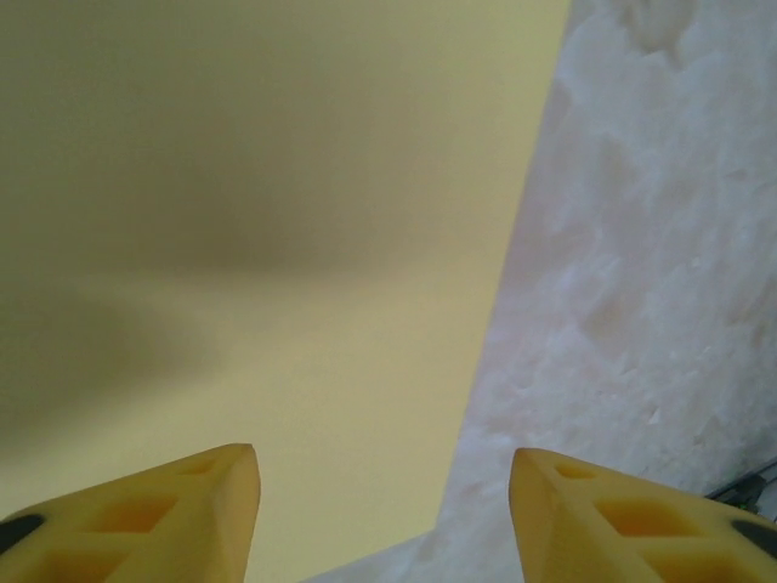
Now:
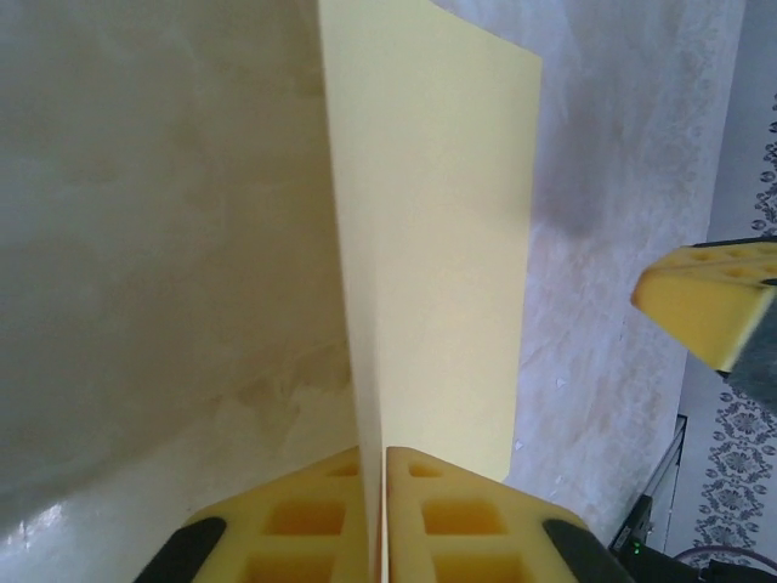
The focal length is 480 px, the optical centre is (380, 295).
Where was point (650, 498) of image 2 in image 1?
[763, 480]
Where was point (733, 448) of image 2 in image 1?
out of view
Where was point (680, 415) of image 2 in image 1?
out of view
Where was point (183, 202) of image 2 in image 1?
out of view
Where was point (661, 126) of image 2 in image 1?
out of view
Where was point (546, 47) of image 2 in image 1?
out of view
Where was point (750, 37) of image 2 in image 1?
out of view
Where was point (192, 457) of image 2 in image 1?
out of view
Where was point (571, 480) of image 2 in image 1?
[714, 365]
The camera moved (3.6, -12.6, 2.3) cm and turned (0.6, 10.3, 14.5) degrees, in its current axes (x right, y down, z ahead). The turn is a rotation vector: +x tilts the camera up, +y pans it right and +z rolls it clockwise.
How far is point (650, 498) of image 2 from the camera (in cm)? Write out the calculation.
Same point in image 1: (763, 480)
Lens distortion: small
With the camera's turn undone = (763, 480) rotated by (-0.6, -10.3, -14.5) degrees = (669, 383)
Disparity in y = 383 − 498 = -115 px
Pixels from centre = 383 − 295 = 88 px
Depth = (focal length × move down − pixels from centre × move ahead) / disparity = (480 × (-12.6) − 88 × 2.3) / (-115) = (-6048 − 202.4) / (-115) = -6250.4 / (-115) = 54.4 cm
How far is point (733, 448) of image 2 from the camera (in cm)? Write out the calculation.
Same point in image 1: out of view, so can't triangulate
Depth by eye ≈ 65.6 cm
